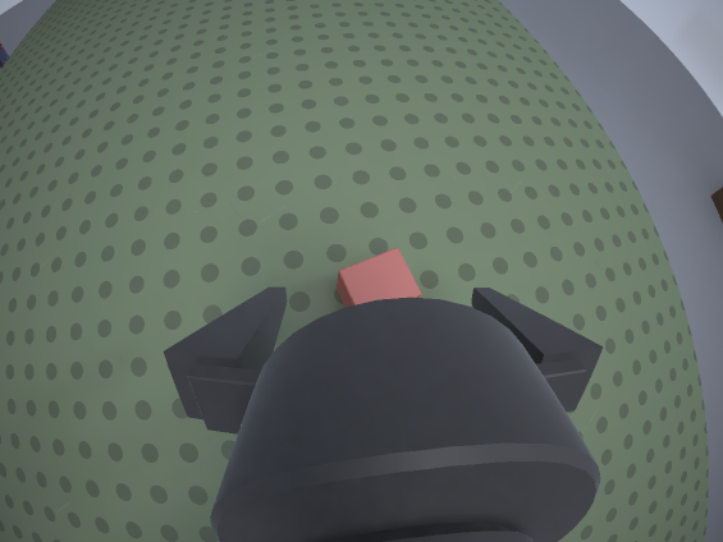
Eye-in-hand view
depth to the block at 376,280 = 18.1 cm
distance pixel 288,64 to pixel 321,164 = 13.5 cm
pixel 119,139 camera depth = 23.7 cm
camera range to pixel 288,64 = 28.3 cm
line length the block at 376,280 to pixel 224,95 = 22.8 cm
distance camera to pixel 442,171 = 25.3 cm
